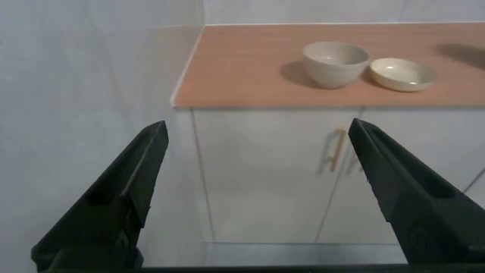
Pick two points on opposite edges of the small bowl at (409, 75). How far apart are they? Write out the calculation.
Physical size: about 14.3 cm
Edge pixels: (370, 70), (435, 79)
Size in the image = sqrt((435 - 370)^2 + (79 - 70)^2) = 66 px
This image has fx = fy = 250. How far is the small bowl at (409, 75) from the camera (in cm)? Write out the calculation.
Depth = focal length * physical size / size in the image = 250 * 14.3 / 66 = 54.2 cm
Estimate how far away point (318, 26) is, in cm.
88.9
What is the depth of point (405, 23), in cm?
91.8
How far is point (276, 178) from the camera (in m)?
0.677
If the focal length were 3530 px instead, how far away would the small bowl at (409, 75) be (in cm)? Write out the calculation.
Depth = focal length * physical size / size in the image = 3530 * 14.3 / 66 = 764.8 cm
